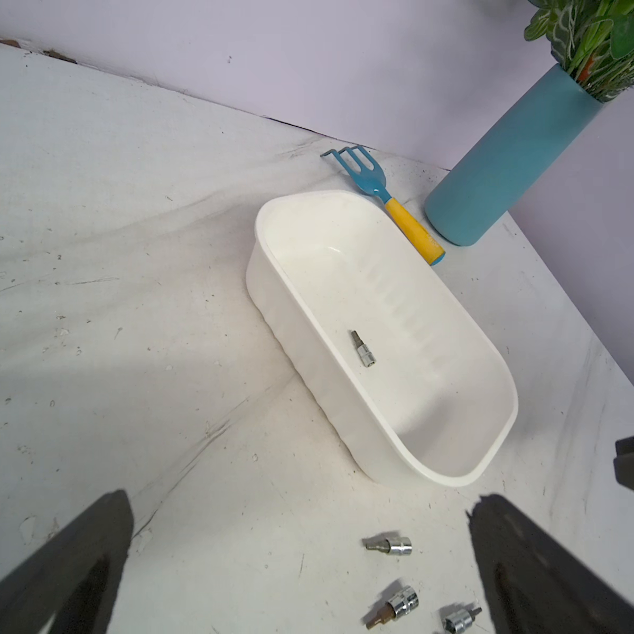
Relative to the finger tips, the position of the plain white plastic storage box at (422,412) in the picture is higher.
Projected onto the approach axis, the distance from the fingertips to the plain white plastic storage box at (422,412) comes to 192 mm.
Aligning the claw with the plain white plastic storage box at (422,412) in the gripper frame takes 107 mm right and 138 mm down.
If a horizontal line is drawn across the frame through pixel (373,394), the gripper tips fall below it.
